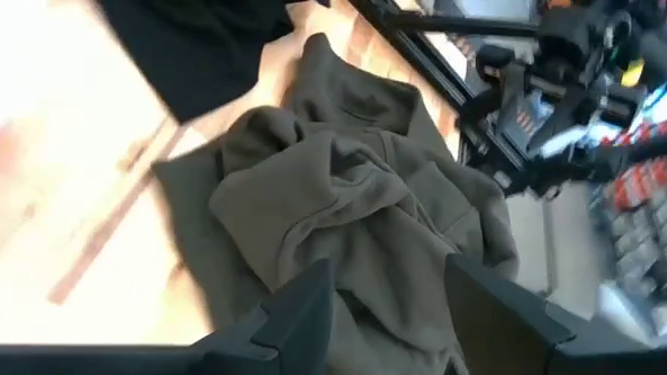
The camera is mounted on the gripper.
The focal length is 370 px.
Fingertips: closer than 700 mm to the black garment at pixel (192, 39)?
Yep
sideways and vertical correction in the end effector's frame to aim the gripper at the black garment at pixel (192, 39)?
169 mm to the left, 87 mm up
